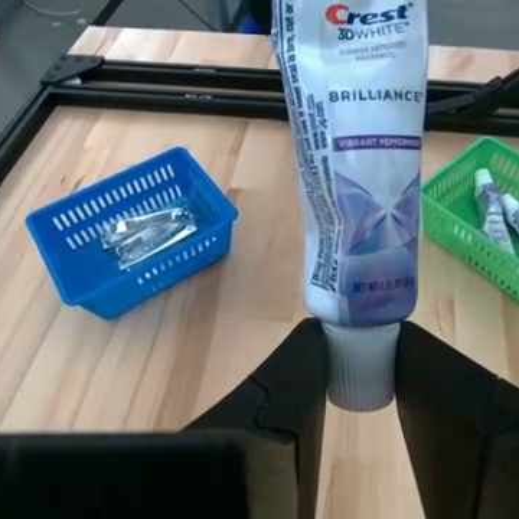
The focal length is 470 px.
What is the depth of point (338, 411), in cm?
35.7
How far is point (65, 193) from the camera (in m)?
0.49
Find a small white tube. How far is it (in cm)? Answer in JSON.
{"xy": [489, 209], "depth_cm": 44.6}
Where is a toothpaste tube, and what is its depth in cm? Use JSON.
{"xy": [351, 45], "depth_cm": 8.4}
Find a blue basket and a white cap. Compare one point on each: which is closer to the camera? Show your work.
Blue basket: pixel (167, 179), depth ≈ 46.0 cm
White cap: pixel (364, 346), depth ≈ 9.5 cm
Depths: 9.5 < 46.0
Closer to the camera: white cap
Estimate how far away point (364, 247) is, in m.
0.09
